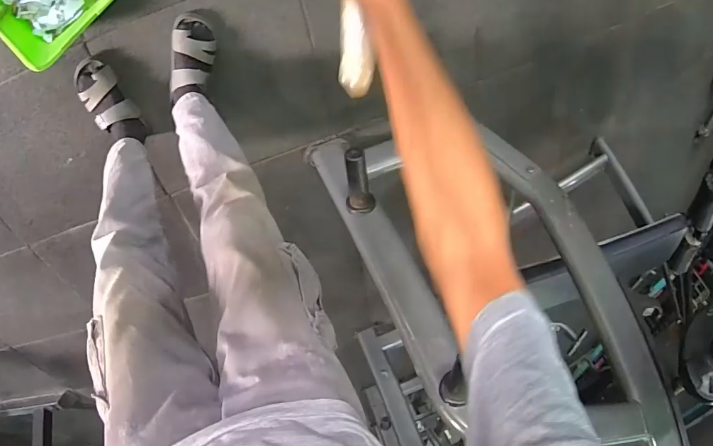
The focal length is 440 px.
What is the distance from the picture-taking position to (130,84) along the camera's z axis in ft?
2.953

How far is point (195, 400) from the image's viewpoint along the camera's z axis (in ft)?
1.571

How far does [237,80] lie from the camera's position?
959mm

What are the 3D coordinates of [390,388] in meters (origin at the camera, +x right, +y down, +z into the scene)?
(0.194, 0.776, 1.976)

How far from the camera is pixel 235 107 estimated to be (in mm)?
1005

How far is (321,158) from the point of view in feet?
3.887

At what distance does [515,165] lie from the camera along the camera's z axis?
107.8 centimetres

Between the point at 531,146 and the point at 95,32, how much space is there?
5.330ft

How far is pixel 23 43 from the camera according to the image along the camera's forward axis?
2.005 feet

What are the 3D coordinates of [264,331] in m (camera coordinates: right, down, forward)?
(-0.105, 0.134, 0.516)

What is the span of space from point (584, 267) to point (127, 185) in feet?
3.167

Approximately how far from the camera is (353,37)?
392 mm

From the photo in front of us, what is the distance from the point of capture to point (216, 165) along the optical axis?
71.1 centimetres

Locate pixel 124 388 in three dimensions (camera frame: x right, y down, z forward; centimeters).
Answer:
(-27.0, 22.0, 46.6)

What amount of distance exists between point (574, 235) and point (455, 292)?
74.1cm
